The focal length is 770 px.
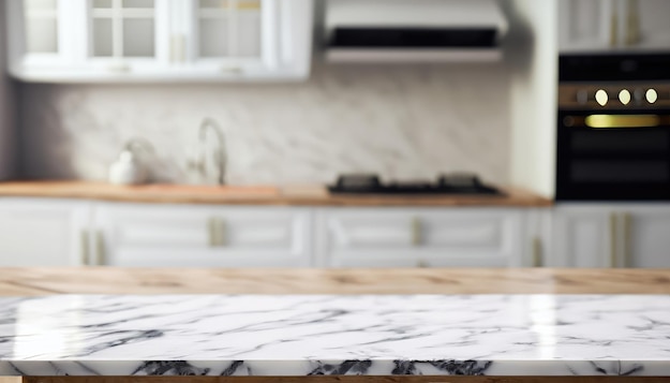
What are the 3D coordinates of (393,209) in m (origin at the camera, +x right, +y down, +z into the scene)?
(0.26, 0.08, 3.42)

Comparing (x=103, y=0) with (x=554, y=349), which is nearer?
(x=554, y=349)

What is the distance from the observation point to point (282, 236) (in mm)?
3463

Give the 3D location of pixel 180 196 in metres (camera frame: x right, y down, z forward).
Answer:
(-0.69, 0.02, 3.45)

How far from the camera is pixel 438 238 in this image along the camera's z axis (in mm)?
3430

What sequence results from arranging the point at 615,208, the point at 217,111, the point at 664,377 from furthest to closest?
the point at 217,111 → the point at 615,208 → the point at 664,377

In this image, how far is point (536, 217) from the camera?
341 centimetres

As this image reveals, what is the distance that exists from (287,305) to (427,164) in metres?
2.82

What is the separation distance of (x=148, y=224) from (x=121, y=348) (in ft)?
7.94

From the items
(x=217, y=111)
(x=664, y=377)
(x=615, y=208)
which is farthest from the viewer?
(x=217, y=111)

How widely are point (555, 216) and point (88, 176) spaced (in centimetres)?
244

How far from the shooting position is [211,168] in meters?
4.14

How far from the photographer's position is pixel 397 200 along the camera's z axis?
11.3ft

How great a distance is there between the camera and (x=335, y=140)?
13.6ft

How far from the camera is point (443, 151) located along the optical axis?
13.6ft

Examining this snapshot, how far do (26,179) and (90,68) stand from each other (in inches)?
31.1

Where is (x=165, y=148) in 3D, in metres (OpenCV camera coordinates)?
(-0.91, -0.23, 4.16)

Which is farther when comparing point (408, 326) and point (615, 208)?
point (615, 208)

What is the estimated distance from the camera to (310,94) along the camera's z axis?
4.12 m

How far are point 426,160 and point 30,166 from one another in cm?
213

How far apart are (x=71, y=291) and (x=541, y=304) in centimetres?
91

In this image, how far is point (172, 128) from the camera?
4.14 metres

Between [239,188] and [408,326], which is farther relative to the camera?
[239,188]
